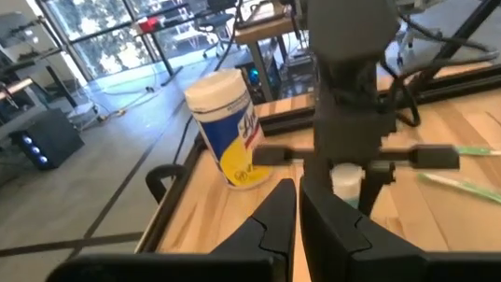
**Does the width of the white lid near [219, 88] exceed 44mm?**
Yes.

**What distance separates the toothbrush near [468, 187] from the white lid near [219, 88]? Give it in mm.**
403

